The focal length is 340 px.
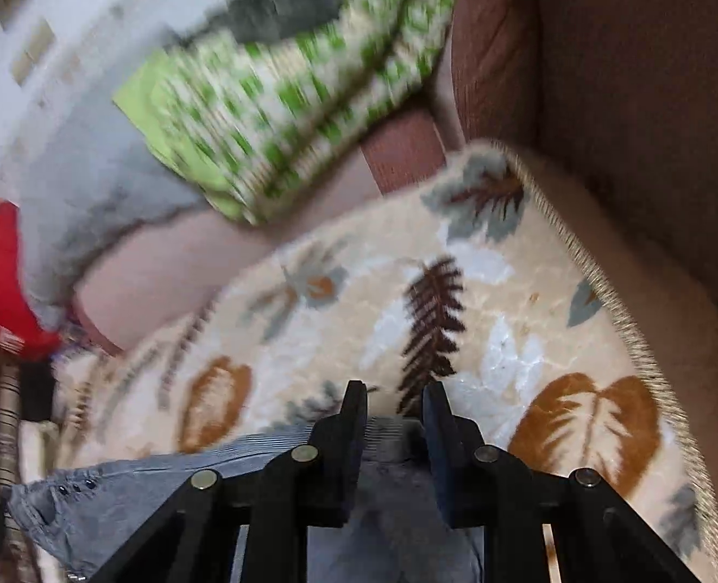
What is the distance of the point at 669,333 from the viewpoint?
0.565 feet

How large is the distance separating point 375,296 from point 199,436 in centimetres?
25.5

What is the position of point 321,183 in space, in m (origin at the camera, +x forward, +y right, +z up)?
(0.414, -0.050, 0.139)

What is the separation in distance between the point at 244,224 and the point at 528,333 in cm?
37.8

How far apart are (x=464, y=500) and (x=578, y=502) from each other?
2.8 cm

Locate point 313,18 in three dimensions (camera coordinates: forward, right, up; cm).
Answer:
(25.4, -5.5, 27.7)

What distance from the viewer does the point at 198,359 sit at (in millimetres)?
404

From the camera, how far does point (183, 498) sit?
6.0cm

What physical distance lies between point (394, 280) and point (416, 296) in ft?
0.110

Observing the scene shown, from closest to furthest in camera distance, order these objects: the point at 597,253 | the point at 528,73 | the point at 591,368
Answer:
the point at 591,368
the point at 597,253
the point at 528,73

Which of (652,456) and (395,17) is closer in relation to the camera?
(652,456)

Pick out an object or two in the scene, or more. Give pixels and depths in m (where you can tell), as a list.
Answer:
- green patterned cushion (298,82): 0.280 m
- pants (130,499)

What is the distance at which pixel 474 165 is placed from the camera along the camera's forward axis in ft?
1.219

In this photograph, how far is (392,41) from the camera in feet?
0.974

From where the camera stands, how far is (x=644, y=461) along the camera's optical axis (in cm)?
13.4

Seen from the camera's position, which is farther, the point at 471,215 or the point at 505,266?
the point at 471,215

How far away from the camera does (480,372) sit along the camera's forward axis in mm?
238

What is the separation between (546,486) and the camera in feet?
0.209
